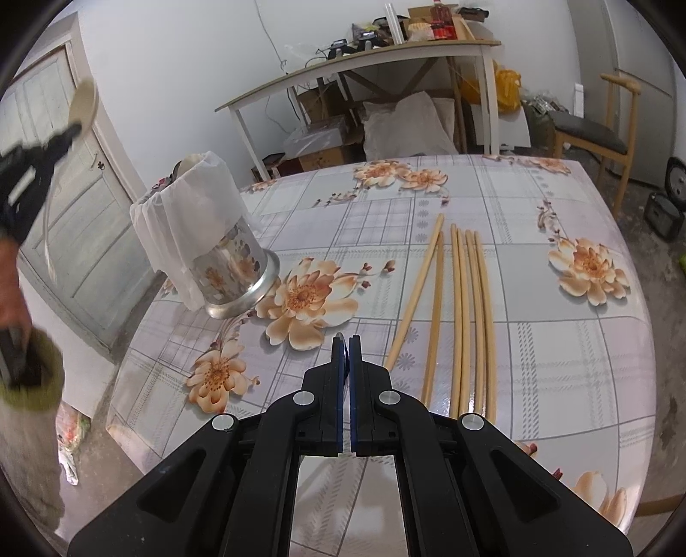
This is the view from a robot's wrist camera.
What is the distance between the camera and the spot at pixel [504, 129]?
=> about 123.0 cm
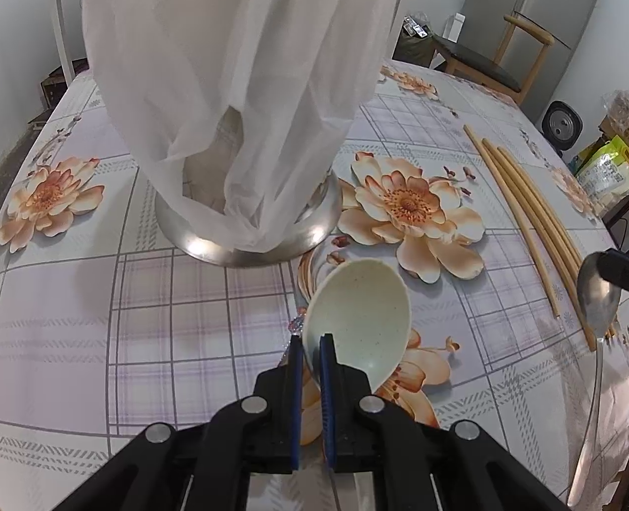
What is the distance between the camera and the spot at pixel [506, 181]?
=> about 26.2 cm
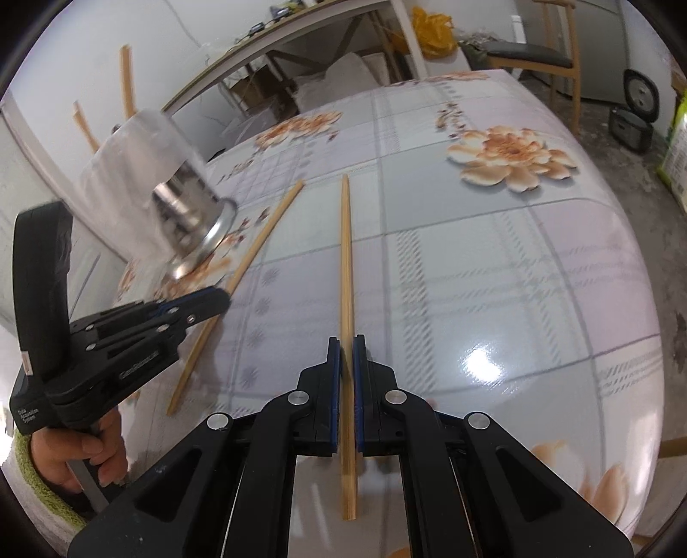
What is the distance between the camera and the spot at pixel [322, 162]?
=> about 25.2 cm
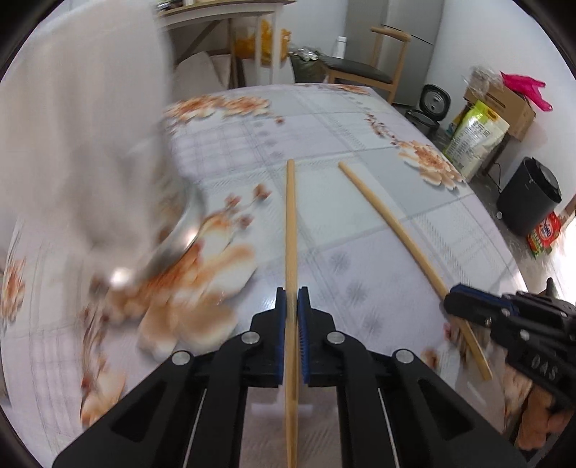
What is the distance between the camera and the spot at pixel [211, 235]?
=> about 15.2 cm
